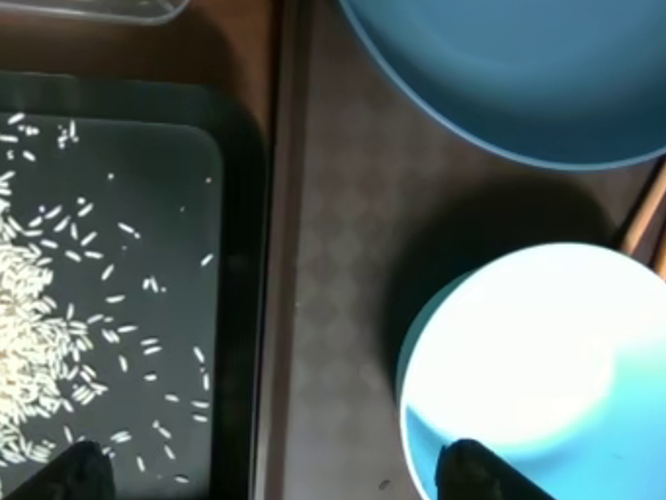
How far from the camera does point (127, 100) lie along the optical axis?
0.700 ft

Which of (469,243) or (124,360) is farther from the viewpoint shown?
(469,243)

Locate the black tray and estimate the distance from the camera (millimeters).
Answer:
[225, 231], 246 millimeters

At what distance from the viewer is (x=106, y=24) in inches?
8.90

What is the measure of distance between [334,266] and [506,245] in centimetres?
7.8

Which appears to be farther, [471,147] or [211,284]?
[471,147]

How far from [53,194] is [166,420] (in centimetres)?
9.8

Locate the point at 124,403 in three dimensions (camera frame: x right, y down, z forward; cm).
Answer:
(-8.2, 6.0, 24.1)

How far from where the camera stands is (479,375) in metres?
0.279

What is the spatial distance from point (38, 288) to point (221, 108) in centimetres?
9.6

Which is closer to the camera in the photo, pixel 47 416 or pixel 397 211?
pixel 47 416

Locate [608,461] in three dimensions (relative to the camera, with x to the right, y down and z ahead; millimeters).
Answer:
(113, 88, 274)

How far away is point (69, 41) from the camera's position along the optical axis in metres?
0.223

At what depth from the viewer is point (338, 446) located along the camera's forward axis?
27.0 cm

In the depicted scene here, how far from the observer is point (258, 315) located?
23.3 centimetres

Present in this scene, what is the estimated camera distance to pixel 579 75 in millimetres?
278

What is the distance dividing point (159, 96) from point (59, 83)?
1.27 inches

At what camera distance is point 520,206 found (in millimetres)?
283
